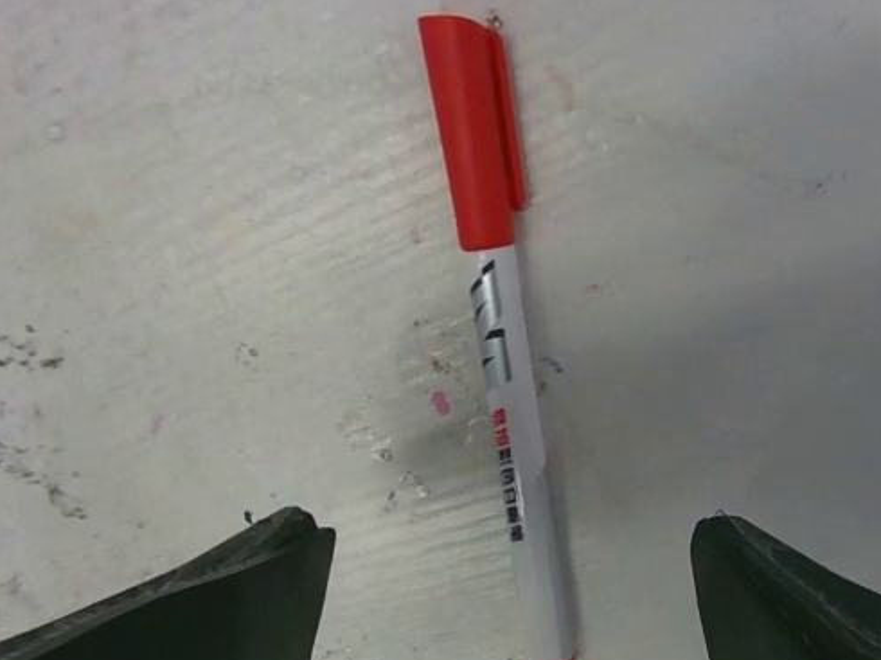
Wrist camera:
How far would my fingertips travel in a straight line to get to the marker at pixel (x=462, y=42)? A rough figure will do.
Approx. 88 millimetres.
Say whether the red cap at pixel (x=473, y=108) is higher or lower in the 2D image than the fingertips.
Higher.
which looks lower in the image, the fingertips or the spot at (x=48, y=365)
The fingertips.
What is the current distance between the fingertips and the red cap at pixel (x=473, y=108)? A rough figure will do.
Approx. 77 millimetres.
